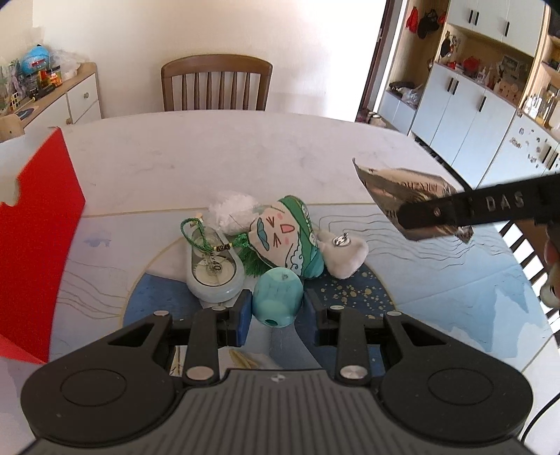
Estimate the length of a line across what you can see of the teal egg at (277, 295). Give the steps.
Physical span ≈ 3.4 cm
Edge pixels: (271, 326), (283, 268)
Apparent span = √((283 − 271)² + (326 − 268)²) = 59 px
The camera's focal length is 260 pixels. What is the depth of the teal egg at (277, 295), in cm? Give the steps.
Distance = focal length × physical span / apparent span = 260 × 3.4 / 59 = 15.0 cm
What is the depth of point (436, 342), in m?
0.071
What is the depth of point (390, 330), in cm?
8.2
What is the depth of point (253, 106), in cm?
104.0
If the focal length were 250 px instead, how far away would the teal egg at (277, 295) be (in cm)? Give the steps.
Distance = focal length × physical span / apparent span = 250 × 3.4 / 59 = 14.4 cm
